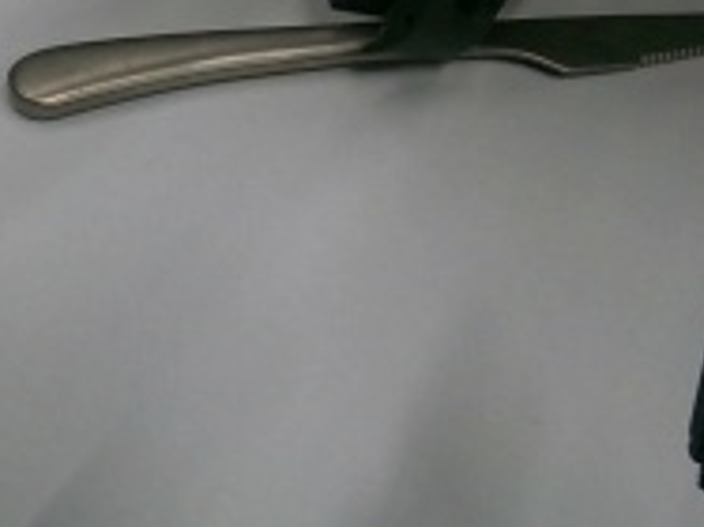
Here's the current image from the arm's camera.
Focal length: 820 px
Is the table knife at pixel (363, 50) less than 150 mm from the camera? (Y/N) N
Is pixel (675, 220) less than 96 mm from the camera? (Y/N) N
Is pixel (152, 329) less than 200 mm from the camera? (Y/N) Y
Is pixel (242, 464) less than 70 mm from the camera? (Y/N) N
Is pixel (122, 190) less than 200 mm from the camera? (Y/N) Y
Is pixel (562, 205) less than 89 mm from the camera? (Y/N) N
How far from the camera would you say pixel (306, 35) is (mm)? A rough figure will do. 201 mm
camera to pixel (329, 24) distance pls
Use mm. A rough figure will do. 207 mm
